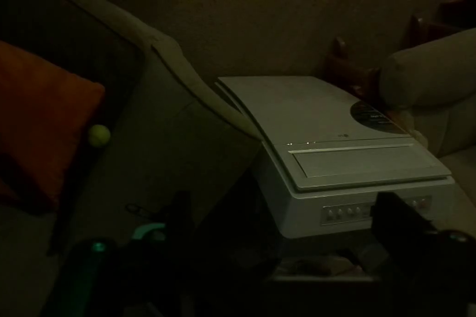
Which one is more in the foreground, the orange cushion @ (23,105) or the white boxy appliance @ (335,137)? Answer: The orange cushion
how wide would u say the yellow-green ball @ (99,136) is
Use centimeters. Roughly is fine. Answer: About 6 cm
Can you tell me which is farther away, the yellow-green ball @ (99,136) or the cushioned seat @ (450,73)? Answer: The cushioned seat
